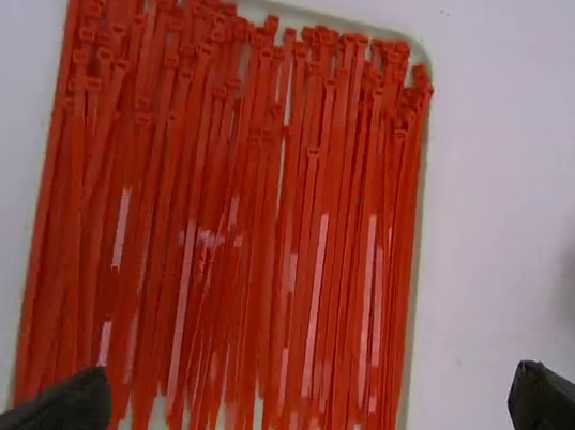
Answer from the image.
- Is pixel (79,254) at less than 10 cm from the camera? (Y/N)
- N.
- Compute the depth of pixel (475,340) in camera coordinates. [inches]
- 12.8 in.
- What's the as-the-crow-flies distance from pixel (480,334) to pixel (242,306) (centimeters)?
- 19.4 cm.
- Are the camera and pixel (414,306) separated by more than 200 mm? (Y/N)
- Y.
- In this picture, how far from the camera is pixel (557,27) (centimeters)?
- 37.4 cm.
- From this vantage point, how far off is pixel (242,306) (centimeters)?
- 28.7 cm.
